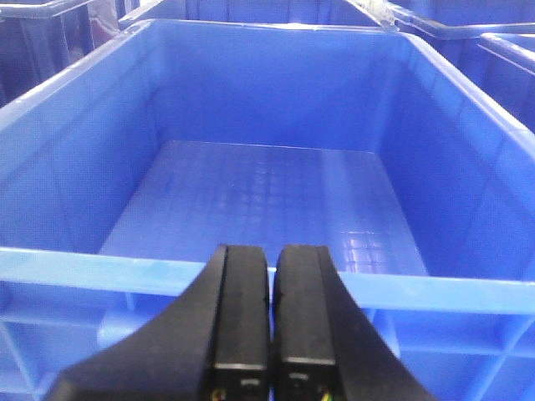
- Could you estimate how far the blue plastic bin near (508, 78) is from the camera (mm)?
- 472mm
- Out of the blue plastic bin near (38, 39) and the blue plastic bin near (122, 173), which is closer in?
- the blue plastic bin near (122, 173)
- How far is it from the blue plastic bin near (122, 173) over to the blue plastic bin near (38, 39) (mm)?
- 314mm
